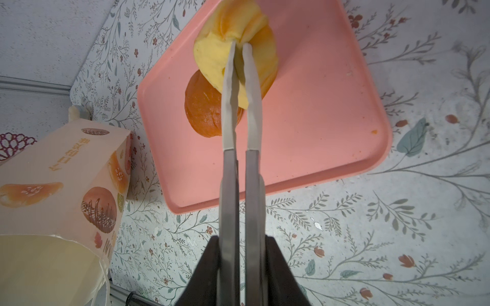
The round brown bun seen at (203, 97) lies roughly 17 cm from the fingertips.
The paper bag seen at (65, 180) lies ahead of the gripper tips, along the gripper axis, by 16 cm.
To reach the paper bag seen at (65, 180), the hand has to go left.
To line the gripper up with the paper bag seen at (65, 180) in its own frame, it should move 28 cm to the left and 8 cm down.
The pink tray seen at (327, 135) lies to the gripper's right.
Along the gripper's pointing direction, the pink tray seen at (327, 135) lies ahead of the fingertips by 11 cm.
